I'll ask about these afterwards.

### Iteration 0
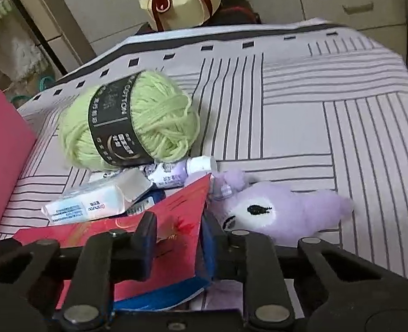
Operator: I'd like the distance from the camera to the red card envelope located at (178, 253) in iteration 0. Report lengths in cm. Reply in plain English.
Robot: I'd estimate 13.8 cm.
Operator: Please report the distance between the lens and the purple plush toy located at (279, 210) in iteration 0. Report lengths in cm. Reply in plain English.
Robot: 17.8 cm from the camera.

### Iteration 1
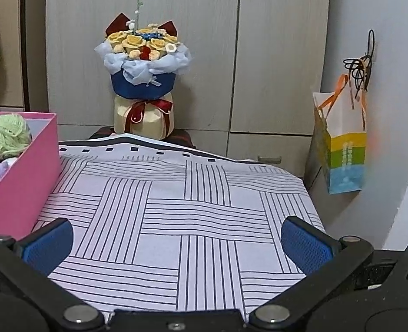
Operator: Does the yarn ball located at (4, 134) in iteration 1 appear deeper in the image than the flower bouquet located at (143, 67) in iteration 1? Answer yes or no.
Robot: no
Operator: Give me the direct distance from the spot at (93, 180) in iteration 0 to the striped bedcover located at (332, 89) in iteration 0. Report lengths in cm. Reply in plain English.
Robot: I'd say 24.0 cm.
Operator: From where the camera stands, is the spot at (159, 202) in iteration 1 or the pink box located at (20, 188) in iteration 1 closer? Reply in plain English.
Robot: Closer: the pink box located at (20, 188) in iteration 1
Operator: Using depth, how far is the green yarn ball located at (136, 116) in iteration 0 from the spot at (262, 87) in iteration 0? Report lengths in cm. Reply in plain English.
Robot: Just about 13.8 cm.
